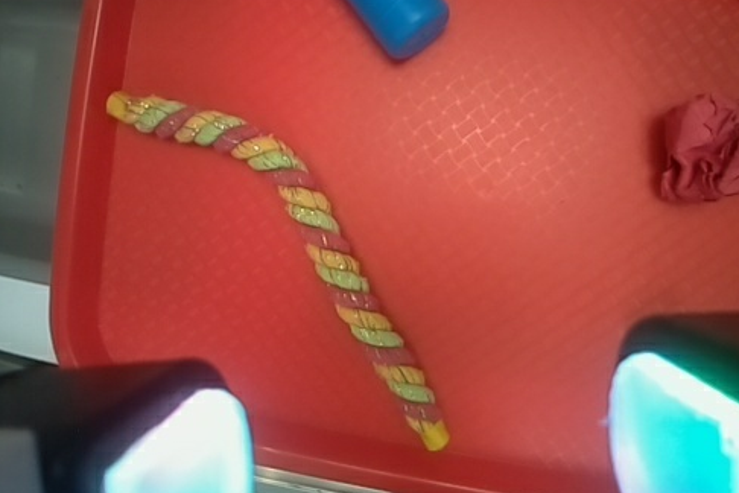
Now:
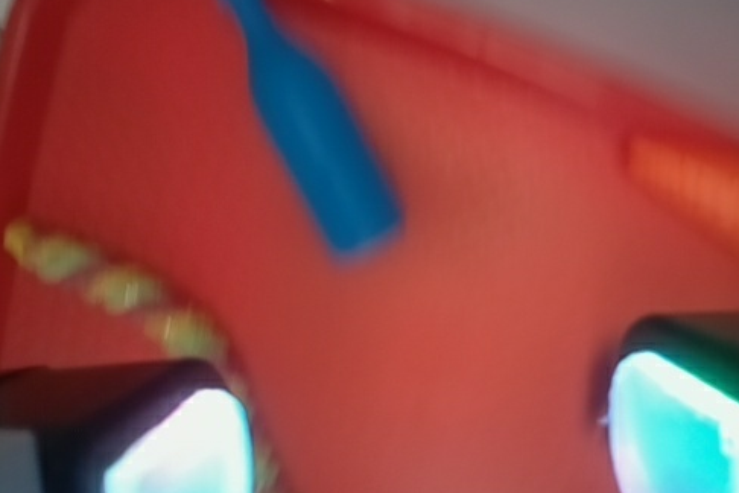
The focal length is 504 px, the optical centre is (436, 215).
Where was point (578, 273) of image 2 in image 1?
[616, 48]
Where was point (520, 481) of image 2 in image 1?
[605, 264]
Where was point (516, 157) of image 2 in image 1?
out of view
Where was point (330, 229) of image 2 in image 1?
[392, 19]
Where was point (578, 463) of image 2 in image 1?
[658, 237]
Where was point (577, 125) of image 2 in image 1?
out of view
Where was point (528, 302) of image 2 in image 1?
[576, 82]
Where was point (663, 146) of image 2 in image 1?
out of view
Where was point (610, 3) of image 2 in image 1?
out of view
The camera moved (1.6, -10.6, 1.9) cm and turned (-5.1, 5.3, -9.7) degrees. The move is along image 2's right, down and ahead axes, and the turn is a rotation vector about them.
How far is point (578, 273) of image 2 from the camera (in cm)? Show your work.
Match in image 1: (616, 48)
Lens distortion: small
Corrected for the turn = (616, 48) rotated by (5.1, -5.3, 9.7) degrees = (599, 32)
Shift in y = 32 − 273 = -241 px
Pixels from centre = 32 − 215 = -183 px
Depth = (focal length × move down − pixels from centre × move ahead) ÷ shift = (504 × (-10.6) − (-183) × 1.9) ÷ (-241) = (-5342.4 − (-347.7)) ÷ (-241) = -4994.7 ÷ (-241) = 20.7 cm
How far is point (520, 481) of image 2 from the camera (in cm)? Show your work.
Match in image 1: (605, 264)
Lens distortion: small
Corrected for the turn = (605, 264) rotated by (5.1, -5.3, 9.7) degrees = (547, 241)
Shift in y = 241 − 481 = -240 px
Pixels from centre = 241 − 215 = 26 px
Depth = (focal length × move down − pixels from centre × move ahead) ÷ shift = (504 × (-10.6) − 26 × 1.9) ÷ (-240) = (-5342.4 − 49.4) ÷ (-240) = -5391.8 ÷ (-240) = 22.5 cm
